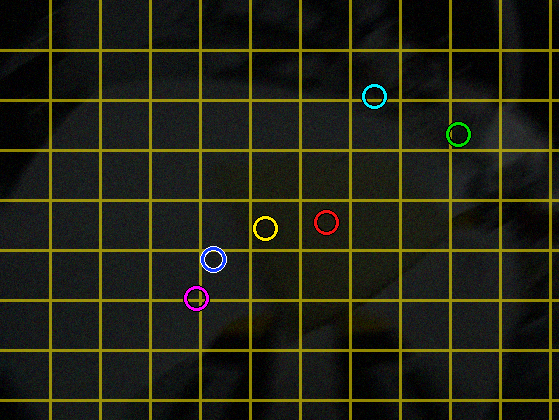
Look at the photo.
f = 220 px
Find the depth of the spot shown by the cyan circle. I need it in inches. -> 52.4
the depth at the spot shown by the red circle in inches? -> 8.9
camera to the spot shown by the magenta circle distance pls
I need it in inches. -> 5.5
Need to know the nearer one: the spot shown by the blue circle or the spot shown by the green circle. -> spot shown by the blue circle
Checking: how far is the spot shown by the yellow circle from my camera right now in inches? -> 7.8
